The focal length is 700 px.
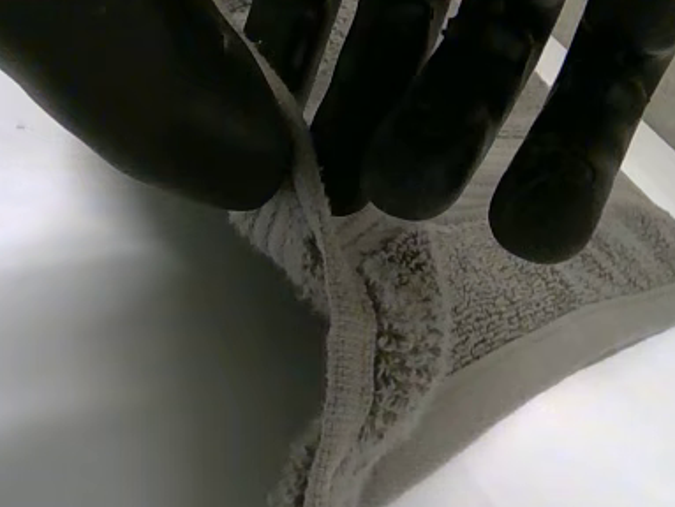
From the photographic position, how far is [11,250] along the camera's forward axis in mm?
238

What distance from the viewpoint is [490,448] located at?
28.3cm

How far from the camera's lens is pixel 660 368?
0.368 meters

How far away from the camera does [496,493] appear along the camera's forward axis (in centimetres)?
27.0

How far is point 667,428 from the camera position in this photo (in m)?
0.342
